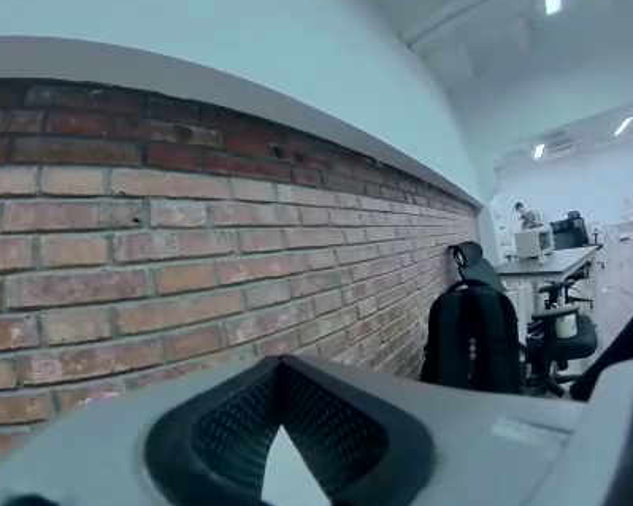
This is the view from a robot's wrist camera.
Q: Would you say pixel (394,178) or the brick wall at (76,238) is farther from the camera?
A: pixel (394,178)
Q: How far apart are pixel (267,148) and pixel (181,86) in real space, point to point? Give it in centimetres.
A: 25.8 centimetres
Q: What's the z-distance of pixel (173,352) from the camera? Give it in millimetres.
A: 346 millimetres
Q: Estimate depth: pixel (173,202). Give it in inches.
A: 14.9 inches
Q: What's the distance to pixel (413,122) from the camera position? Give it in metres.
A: 1.082 metres
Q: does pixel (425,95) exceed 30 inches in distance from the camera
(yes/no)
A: yes
